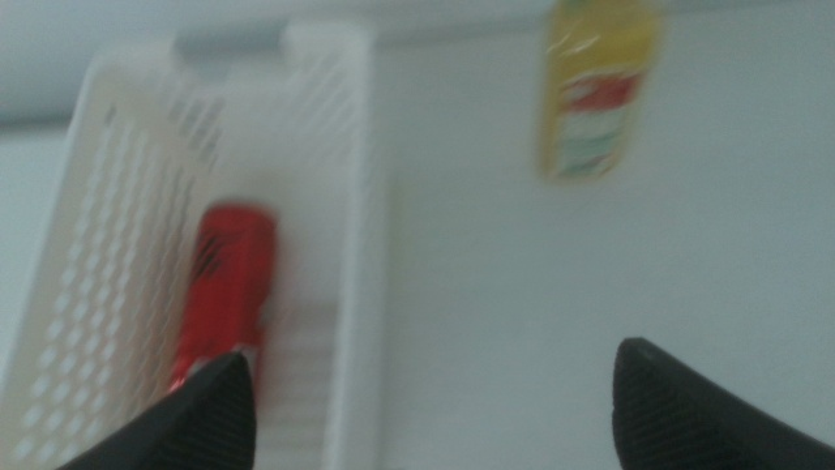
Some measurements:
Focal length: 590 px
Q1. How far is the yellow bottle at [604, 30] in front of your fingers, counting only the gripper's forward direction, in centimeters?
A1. About 22.7 cm.

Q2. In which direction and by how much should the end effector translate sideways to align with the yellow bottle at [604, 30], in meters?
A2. Right: 0.094 m.

